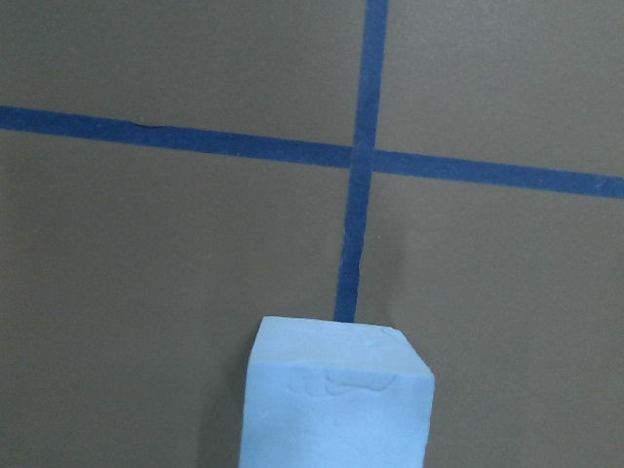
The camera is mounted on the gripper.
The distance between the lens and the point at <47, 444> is 20 cm.
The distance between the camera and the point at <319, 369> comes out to 15 cm.
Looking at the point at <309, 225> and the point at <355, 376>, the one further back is the point at <309, 225>.
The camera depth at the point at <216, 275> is 20 cm.
